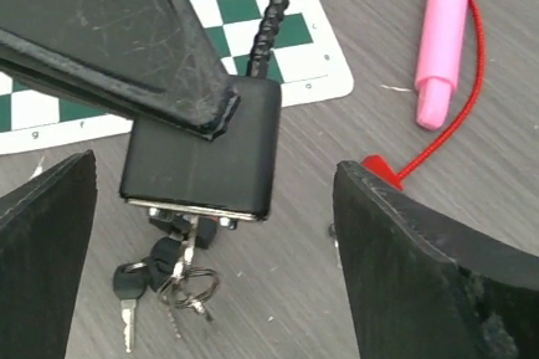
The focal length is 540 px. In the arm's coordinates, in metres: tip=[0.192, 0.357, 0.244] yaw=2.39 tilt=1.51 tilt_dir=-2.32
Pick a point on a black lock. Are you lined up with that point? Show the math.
Black lock: at (205, 150)
Spot straight below the gripper: (208, 169)
Error right in the picture ≈ 0.000 m
Error up in the picture ≈ -0.013 m, ignoring height (the point only appears above the landing spot because of the viewpoint)
Picture right, in the arm's axes = (cos(yaw), sin(yaw)) = (cos(2.39), sin(2.39)) = (-0.731, 0.683)
Picture up, in the arm's axes = (-sin(yaw), cos(yaw)) = (-0.683, -0.731)
Move = error right × picture right + error up × picture up = 0.000 × (-0.731, 0.683) + (-0.013) × (-0.683, -0.731) = (0.009, 0.010) m
New position = tip + move = (0.192, 0.357) + (0.009, 0.010) = (0.201, 0.367) m
Distance to move = √(0.009² + 0.010²) = 0.013 m
Lined up (within 0.02 m)? 0.013 < 0.02, so yes
